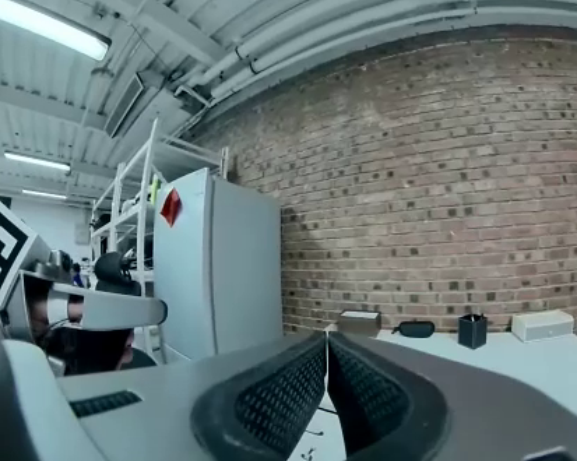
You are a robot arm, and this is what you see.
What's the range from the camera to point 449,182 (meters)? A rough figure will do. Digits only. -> 0.83
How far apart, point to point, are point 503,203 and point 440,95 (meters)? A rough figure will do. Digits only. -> 0.68
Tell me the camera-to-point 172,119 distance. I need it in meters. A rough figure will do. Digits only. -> 1.99
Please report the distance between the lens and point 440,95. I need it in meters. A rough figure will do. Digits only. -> 0.85
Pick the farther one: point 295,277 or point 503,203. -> point 295,277
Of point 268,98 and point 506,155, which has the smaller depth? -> point 506,155
